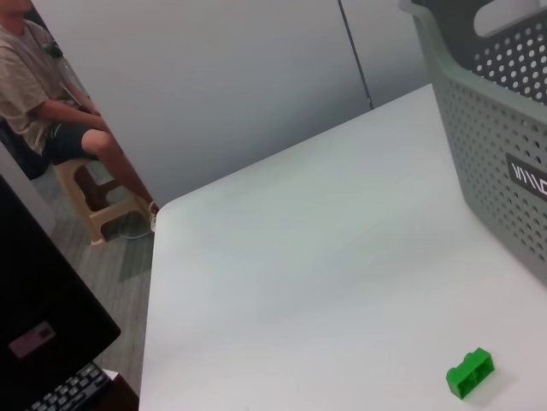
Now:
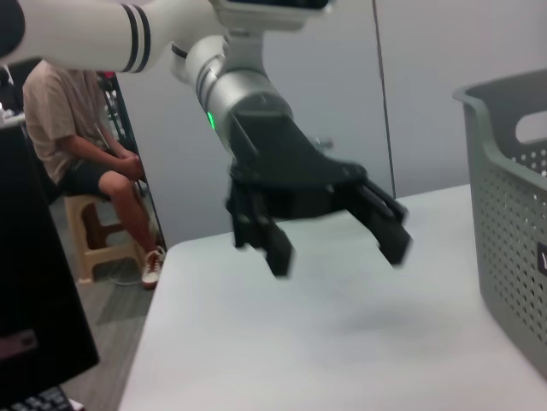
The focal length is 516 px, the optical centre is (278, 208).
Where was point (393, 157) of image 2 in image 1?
[362, 66]
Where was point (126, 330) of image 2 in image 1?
[147, 280]
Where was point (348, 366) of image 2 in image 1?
[346, 301]
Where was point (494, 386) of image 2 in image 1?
[487, 295]
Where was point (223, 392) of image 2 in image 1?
[233, 352]
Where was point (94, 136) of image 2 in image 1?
[63, 97]
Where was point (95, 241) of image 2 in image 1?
[95, 203]
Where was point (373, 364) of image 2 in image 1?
[369, 295]
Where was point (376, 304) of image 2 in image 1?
[365, 231]
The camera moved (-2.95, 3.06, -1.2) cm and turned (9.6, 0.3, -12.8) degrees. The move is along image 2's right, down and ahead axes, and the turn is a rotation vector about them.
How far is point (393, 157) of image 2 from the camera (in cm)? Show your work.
Match in image 1: (362, 66)
Lens distortion: small
Without the rotation = (362, 66) rotated by (-9.6, -0.3, 12.8) degrees = (376, 176)
Shift in y = 176 − 157 = 19 px
Pixels from centre = 176 − 208 = -32 px
Depth = (focal length × move down − pixels from centre × move ahead) / shift = (516 × 3.06 − (-32) × (-1.2)) / 19 = (1578.96 − 38.4) / 19 = 1540.56 / 19 = 81.1 cm
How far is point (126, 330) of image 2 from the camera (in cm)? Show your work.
Match in image 1: (147, 280)
Lens distortion: small
Without the rotation = (147, 280) rotated by (-9.6, -0.3, 12.8) degrees = (117, 338)
Shift in x = 117 − 126 = -9 px, too small to triangulate
Depth ≈ 189.4 cm
